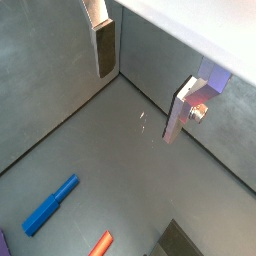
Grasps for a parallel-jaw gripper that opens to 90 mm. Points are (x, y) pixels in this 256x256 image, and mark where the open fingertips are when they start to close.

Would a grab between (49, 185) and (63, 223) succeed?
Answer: Yes

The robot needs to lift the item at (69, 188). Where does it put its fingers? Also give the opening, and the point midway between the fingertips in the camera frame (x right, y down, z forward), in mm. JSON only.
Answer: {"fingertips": [[49, 193], [60, 215]], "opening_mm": 39, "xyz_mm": [-126, 101, 280]}

